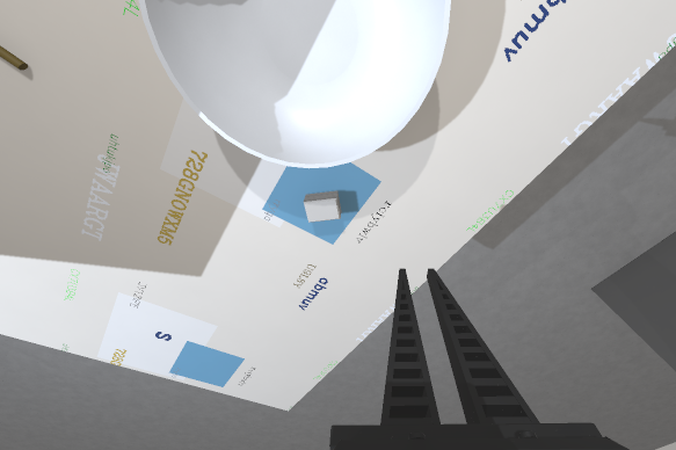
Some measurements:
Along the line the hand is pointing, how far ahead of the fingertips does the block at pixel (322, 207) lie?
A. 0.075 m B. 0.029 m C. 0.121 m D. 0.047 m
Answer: A
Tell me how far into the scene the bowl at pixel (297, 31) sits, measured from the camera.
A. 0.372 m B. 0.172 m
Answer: B
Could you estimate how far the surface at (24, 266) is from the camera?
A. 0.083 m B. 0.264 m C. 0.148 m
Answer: B
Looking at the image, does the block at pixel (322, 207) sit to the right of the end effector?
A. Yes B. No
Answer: B
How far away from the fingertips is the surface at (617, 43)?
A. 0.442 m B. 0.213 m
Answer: B
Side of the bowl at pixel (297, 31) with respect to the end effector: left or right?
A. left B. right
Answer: A
